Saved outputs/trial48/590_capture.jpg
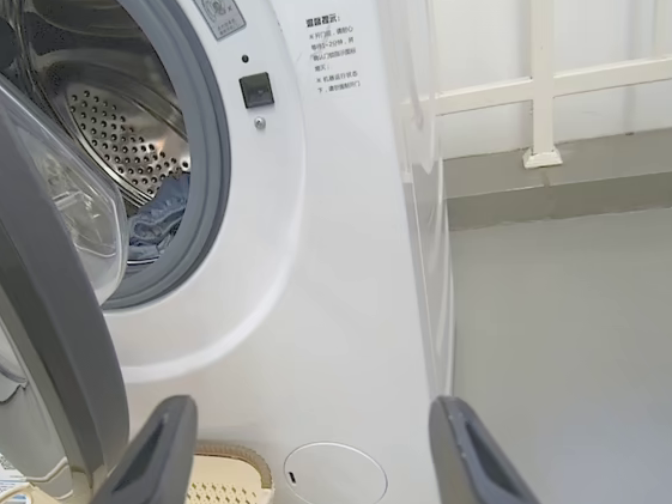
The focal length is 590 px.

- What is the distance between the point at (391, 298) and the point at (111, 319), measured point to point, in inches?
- 10.8 inches
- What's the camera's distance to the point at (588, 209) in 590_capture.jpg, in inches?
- 46.5 inches
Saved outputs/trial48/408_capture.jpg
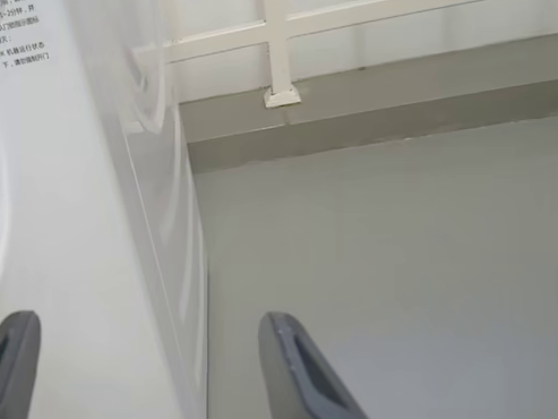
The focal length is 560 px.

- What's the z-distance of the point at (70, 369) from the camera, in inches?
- 16.5 inches
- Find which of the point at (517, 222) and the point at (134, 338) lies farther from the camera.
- The point at (517, 222)
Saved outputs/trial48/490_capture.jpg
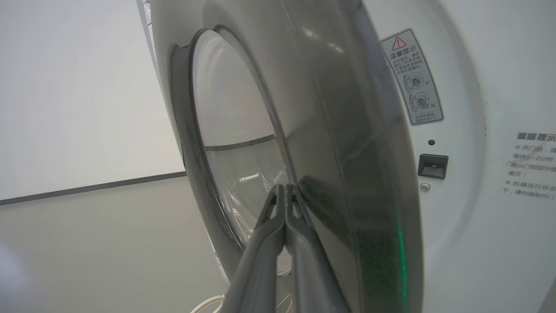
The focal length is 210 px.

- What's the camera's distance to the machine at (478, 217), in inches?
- 6.2 inches
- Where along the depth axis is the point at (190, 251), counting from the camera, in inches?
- 30.4 inches
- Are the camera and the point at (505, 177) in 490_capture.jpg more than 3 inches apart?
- Yes
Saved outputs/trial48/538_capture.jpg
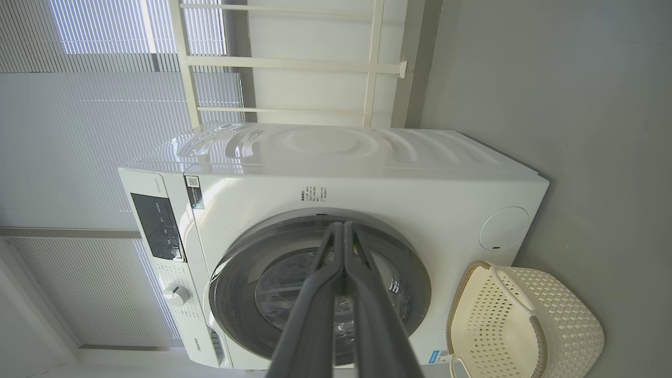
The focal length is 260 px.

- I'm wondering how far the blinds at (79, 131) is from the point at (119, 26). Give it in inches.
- 20.2 inches
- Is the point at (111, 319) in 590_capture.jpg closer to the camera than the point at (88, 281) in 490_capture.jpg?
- Yes
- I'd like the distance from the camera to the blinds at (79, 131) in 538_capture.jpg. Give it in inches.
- 44.4 inches
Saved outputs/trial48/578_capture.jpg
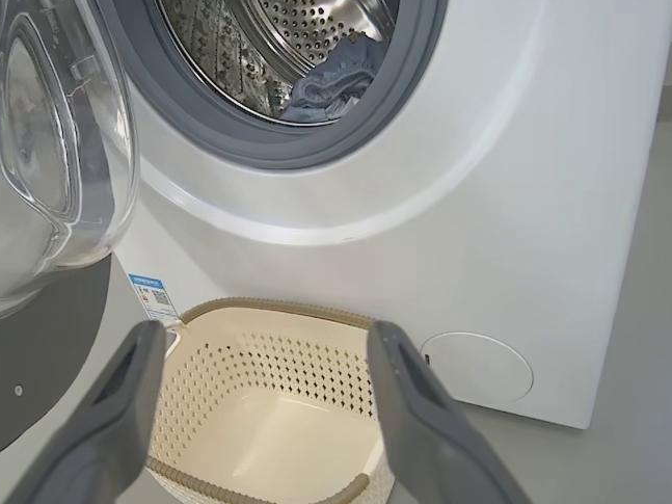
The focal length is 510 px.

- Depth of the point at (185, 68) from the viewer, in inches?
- 20.1 inches
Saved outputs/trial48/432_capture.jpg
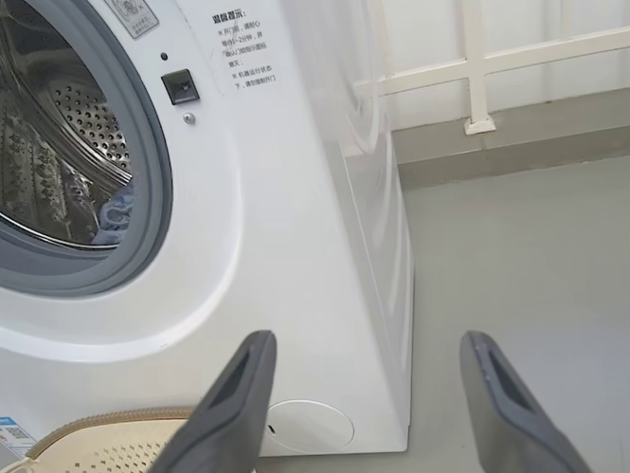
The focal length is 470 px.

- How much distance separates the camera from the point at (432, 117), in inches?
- 46.2 inches
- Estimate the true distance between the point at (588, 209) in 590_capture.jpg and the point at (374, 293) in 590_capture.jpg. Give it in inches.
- 33.8 inches
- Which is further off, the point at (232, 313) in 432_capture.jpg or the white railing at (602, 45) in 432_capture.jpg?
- The white railing at (602, 45) in 432_capture.jpg
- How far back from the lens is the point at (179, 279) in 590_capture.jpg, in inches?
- 20.1 inches
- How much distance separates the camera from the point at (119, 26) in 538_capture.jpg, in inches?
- 39.0 inches
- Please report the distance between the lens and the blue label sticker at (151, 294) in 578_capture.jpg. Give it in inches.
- 26.6 inches
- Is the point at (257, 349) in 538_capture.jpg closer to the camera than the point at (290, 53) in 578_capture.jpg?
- Yes
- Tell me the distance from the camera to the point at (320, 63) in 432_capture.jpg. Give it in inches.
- 13.6 inches
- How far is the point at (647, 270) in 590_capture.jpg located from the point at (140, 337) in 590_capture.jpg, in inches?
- 31.8 inches
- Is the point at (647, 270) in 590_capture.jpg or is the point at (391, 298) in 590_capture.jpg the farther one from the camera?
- The point at (647, 270) in 590_capture.jpg
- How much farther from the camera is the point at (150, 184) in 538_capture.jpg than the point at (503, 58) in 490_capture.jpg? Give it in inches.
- 12.2 inches
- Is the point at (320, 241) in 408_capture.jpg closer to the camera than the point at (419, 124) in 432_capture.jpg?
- Yes
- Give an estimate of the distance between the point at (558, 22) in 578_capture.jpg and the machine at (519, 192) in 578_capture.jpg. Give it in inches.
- 4.6 inches
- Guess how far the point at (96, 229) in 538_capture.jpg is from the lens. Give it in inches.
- 52.3 inches
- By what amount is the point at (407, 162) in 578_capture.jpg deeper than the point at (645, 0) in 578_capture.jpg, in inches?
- 5.1 inches
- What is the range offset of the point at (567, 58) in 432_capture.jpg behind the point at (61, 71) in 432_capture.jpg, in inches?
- 12.8 inches
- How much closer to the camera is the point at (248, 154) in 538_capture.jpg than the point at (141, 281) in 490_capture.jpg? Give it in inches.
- 6.8 inches
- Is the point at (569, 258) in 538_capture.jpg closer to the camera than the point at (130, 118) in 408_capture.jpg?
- No
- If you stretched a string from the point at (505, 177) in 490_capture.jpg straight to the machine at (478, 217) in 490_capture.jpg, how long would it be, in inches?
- 1.5 inches
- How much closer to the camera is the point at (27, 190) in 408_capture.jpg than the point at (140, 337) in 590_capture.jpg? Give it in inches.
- 8.2 inches
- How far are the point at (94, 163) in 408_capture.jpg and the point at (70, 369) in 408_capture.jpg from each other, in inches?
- 7.4 inches
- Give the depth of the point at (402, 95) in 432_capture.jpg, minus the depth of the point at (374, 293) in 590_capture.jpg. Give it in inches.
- 27.2 inches
